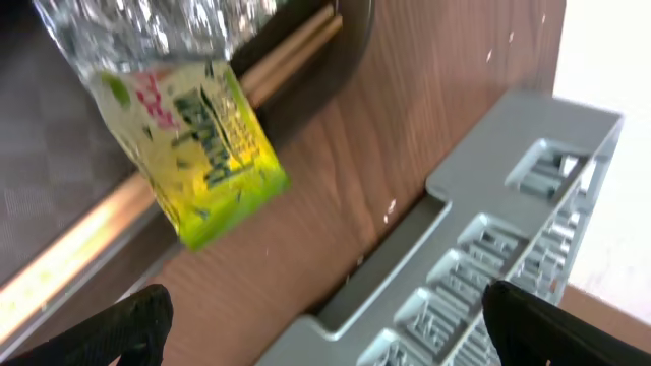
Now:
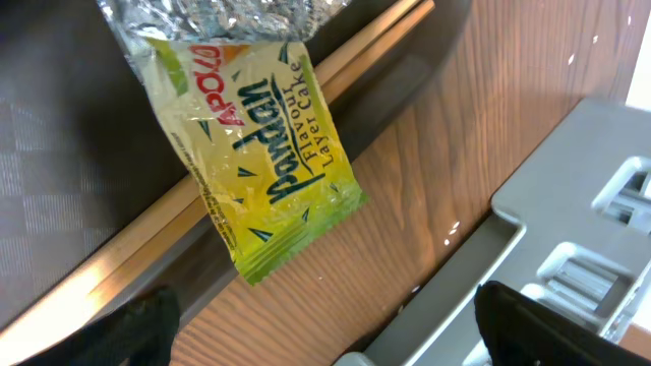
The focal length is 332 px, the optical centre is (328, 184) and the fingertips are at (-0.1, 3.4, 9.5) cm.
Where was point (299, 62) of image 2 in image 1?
[223, 74]
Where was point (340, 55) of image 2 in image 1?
[261, 68]
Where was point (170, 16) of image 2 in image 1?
[113, 47]
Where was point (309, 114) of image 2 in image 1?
[236, 115]
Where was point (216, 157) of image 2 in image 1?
[157, 154]
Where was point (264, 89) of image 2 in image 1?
[196, 99]
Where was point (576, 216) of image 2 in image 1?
[492, 191]
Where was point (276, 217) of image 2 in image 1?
[213, 199]
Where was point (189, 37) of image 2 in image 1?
[129, 63]
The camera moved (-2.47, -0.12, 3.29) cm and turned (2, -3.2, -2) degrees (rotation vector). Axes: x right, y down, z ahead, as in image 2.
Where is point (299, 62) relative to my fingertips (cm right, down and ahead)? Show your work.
In image 1: (223, 74)
Lens distortion: small
Corrected for the turn = (223, 74) rotated by (-2, 3.2, 2) degrees = (248, 85)
Disparity in x = 248 - 299 = -51 px
Pixels from centre = 248 - 328 = -80 px
Depth = (focal length · move right - pixels from centre · move ahead) / disparity = (332 · (-2.47) - (-80) · 3.29) / (-51) = (-820.04 - (-263.2)) / (-51) = -556.84 / (-51) = 10.9 cm
Right of the camera = (x - centre x) · depth / focal length = (299 - 328) · 10.9 / 332 = -1.0 cm
Down from the camera = (y - centre y) · depth / focal length = (62 - 184) · 10.9 / 332 = -4.0 cm
Offset = (right, down, depth) - fingertips = (-1.0, -4.0, 10.9) - (-0.1, 3.4, 9.5) = (-0.9, -7.4, 1.4) cm
Between the fingers? no
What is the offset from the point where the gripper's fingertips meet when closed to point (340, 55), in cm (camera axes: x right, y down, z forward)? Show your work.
In image 1: (261, 68)
Lens distortion: small
Corrected for the turn = (261, 68) rotated by (-2, 3.2, 2) degrees = (285, 80)
Disparity in x = 285 - 340 = -55 px
Pixels from centre = 285 - 328 = -43 px
Depth = (focal length · move right - pixels from centre · move ahead) / disparity = (332 · (-2.47) - (-43) · 3.29) / (-55) = (-820.04 - (-141.47)) / (-55) = -678.57 / (-55) = 12.3 cm
Right of the camera = (x - centre x) · depth / focal length = (340 - 328) · 12.3 / 332 = 0.4 cm
Down from the camera = (y - centre y) · depth / focal length = (55 - 184) · 12.3 / 332 = -4.8 cm
Offset = (right, down, depth) - fingertips = (0.4, -4.8, 12.3) - (-0.1, 3.4, 9.5) = (0.5, -8.2, 2.8) cm
Between the fingers? no
